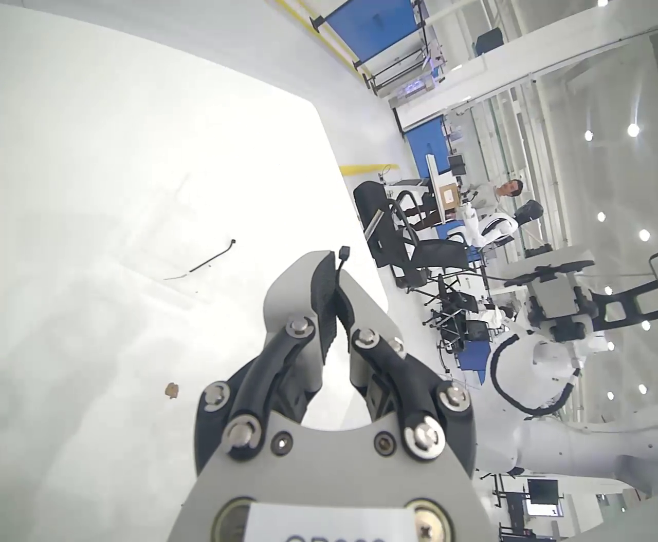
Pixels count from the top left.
Could you figure out which of the surface at (578, 330) and the table at (128, 154) is farther away?
The table at (128, 154), by depth.

Which one is deeper in the image, the surface at (435, 66) or the surface at (352, 6)?
The surface at (435, 66), I'd say.

So how far away from us is the surface at (515, 354) in this picture? No need to be exact.
0.3m.

In this picture, how far from the camera is the surface at (456, 336)? No need to be exact.
The camera is 3.6m from the surface at (456, 336).

Depth reading at the surface at (433, 124)? No need to be exact.
4.8m from the camera.

